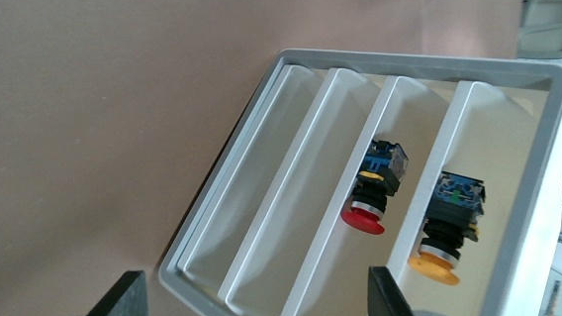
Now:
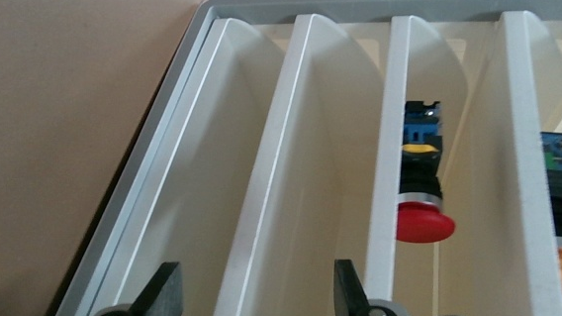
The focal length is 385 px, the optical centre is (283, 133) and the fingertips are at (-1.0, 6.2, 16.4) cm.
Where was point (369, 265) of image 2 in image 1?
[316, 239]
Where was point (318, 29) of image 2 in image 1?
[342, 78]
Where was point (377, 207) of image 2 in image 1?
[330, 207]
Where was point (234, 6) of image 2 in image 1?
[295, 57]
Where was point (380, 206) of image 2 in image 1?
[331, 207]
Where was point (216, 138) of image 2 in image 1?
[279, 142]
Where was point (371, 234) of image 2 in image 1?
[323, 222]
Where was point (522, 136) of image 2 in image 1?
[424, 179]
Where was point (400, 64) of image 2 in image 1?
[377, 114]
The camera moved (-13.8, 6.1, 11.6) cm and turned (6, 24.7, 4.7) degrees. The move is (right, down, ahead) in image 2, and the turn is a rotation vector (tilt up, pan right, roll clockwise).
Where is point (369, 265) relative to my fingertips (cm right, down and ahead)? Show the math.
Match in image 1: (316, 239)
Lens distortion: small
With the camera's turn undone = (316, 239) rotated by (-6, -24.7, -4.7) degrees = (154, 295)
Disparity in x = 154 - 369 = -215 px
Pixels from centre = 154 - 283 = -129 px
Depth = (focal length * move right - pixels from centre * move ahead) / disparity = (385 * (-13.8) - (-129) * 11.6) / (-215) = (-5313 - (-1496.4)) / (-215) = -3816.6 / (-215) = 17.8 cm
Right of the camera = (x - centre x) * depth / focal length = (369 - 283) * 17.8 / 385 = 4.0 cm
Down from the camera = (y - centre y) * depth / focal length = (265 - 133) * 17.8 / 385 = 6.1 cm
Offset = (right, down, depth) - fingertips = (4.0, 6.1, 17.8) - (-1.0, 6.2, 16.4) = (5.0, -0.1, 1.4) cm
Would closing now pinch that exact spot? no
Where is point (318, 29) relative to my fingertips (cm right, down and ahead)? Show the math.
Match in image 1: (342, 78)
Lens distortion: small
With the camera's turn undone = (342, 78) rotated by (-6, -24.7, -4.7) degrees = (170, 121)
Disparity in x = 170 - 318 = -148 px
Pixels from centre = 170 - 283 = -113 px
Depth = (focal length * move right - pixels from centre * move ahead) / disparity = (385 * (-13.8) - (-113) * 11.6) / (-148) = (-5313 - (-1310.8)) / (-148) = -4002.2 / (-148) = 27.0 cm
Right of the camera = (x - centre x) * depth / focal length = (318 - 283) * 27.0 / 385 = 2.5 cm
Down from the camera = (y - centre y) * depth / focal length = (29 - 133) * 27.0 / 385 = -7.3 cm
Offset = (right, down, depth) - fingertips = (2.5, -7.3, 27.0) - (-1.0, 6.2, 16.4) = (3.5, -13.5, 10.6) cm
Would closing now pinch that exact spot? no
